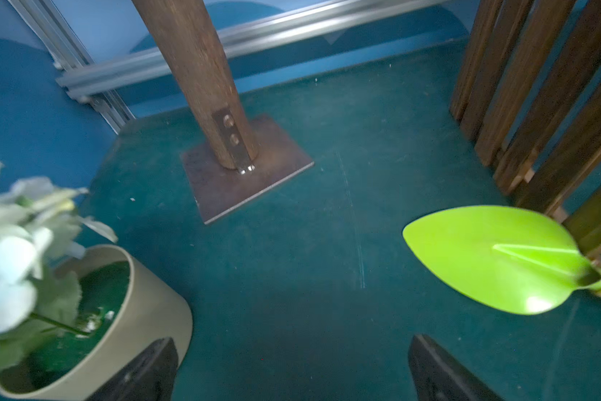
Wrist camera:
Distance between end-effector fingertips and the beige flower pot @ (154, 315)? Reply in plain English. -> About 0.112 m.
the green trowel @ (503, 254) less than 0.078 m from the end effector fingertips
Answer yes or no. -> no
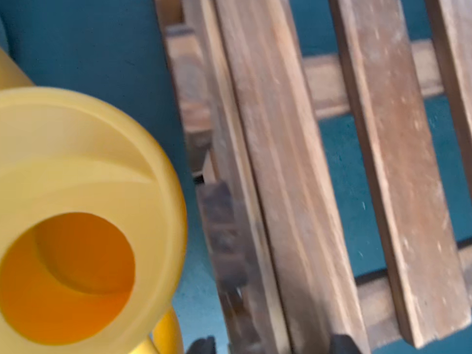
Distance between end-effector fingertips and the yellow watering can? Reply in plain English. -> About 0.096 m.
